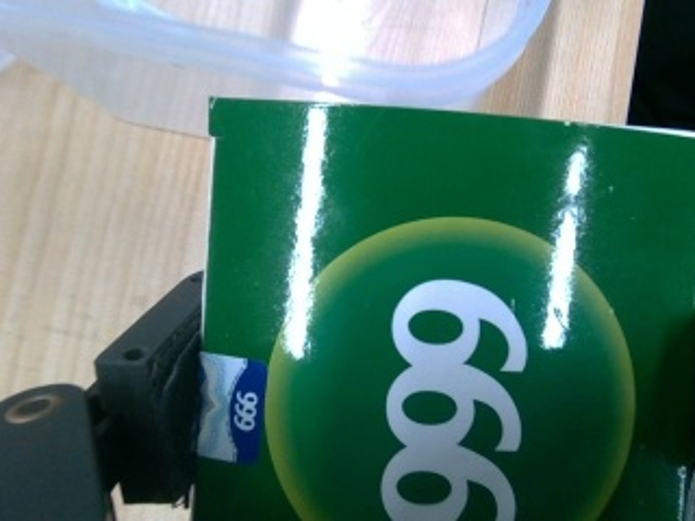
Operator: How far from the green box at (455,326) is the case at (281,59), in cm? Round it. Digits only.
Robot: 8
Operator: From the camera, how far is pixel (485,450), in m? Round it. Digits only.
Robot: 0.07
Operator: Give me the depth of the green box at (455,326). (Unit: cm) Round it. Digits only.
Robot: 7
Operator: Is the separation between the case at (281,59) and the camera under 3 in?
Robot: No
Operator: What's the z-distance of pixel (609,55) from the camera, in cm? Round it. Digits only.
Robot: 21
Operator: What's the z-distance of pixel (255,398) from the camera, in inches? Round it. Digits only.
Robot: 3
